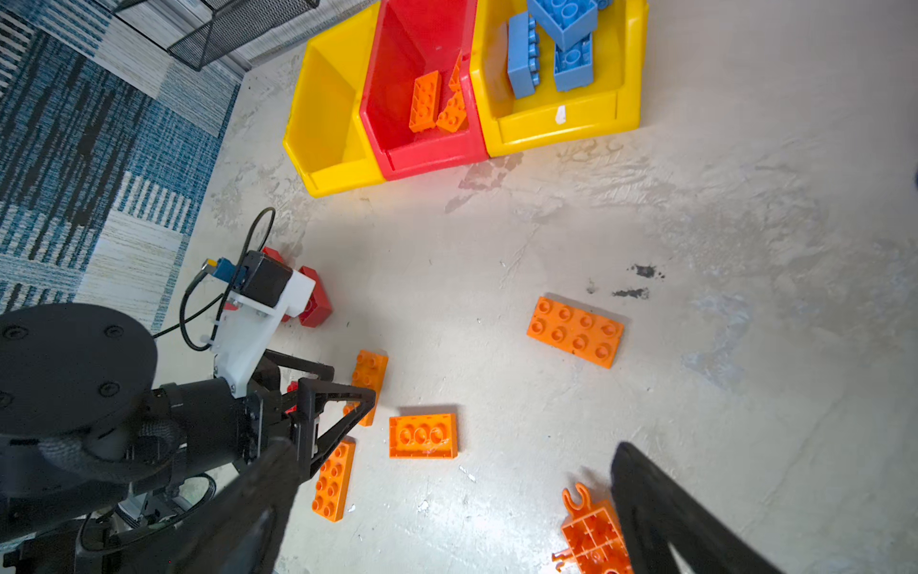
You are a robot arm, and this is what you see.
From the camera's view, a person staring at the orange brick at pixel column 333, row 481 hears 'look at the orange lego at pixel column 572, row 329'. Which way do they turn, left or right? Answer: right
In a pixel editor, which arrow, left or right, would you hold to drag a marker placed on the orange brick at pixel column 333, row 481 over to the orange lego at pixel column 572, row 329? Answer: right
